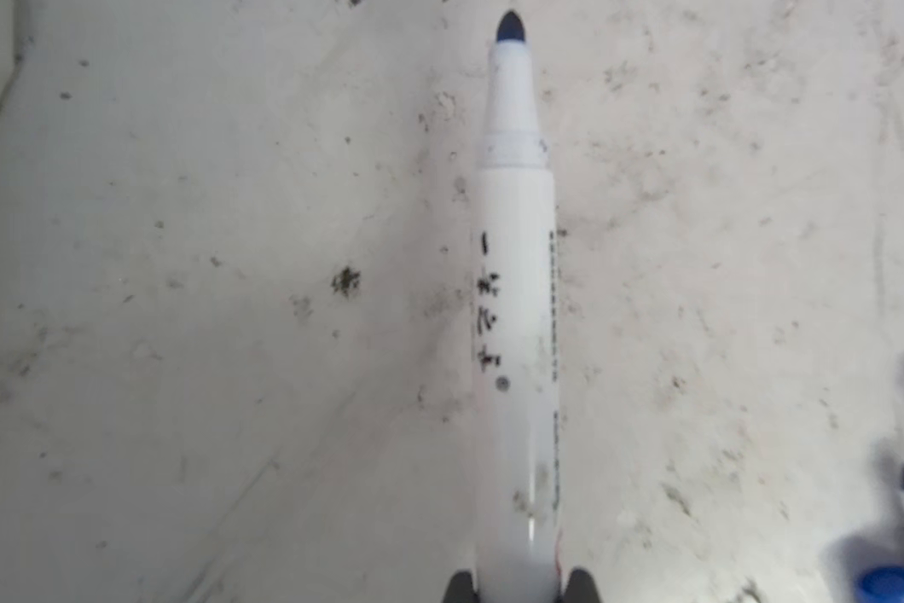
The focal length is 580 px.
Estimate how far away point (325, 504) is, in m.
0.12
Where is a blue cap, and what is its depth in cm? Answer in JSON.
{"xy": [894, 599], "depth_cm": 11.7}
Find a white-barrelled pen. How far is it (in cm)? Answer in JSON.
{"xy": [513, 339], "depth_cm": 8.5}
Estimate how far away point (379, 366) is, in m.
0.12
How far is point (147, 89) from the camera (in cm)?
12.2
